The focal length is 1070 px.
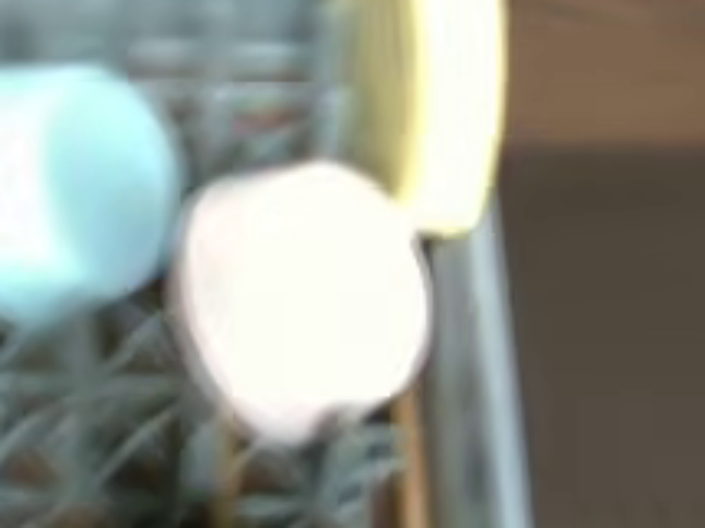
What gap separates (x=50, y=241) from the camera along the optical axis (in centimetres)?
41.8

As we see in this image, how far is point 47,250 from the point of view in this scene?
0.42m

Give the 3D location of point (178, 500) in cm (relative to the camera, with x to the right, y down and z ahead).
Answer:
(-7.6, 10.3, 45.7)

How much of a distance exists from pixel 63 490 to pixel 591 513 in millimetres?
235

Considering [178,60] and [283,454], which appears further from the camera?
[178,60]

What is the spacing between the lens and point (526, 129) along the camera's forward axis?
1.991ft

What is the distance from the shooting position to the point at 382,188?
0.48 meters

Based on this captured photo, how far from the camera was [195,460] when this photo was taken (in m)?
0.47

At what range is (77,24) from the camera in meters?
0.56

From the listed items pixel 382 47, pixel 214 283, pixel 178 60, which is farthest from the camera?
pixel 178 60

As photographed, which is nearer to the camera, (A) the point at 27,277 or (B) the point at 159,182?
(A) the point at 27,277

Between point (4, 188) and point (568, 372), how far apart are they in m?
0.28

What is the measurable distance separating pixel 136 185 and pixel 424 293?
0.13 meters

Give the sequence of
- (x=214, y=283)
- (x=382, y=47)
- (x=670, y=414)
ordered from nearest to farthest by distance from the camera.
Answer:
(x=214, y=283) < (x=382, y=47) < (x=670, y=414)

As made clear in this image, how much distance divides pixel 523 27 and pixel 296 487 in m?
0.31

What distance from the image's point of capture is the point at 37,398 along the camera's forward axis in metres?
0.47

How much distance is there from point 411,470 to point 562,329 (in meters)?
0.12

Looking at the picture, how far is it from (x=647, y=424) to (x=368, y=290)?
166 millimetres

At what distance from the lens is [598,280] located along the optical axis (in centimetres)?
56.0

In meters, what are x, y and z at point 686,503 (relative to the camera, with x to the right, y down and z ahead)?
(0.146, 0.108, 0.504)

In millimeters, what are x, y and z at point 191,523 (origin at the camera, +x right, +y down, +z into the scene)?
(-70, 113, 453)

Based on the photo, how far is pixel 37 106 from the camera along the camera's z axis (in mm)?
420
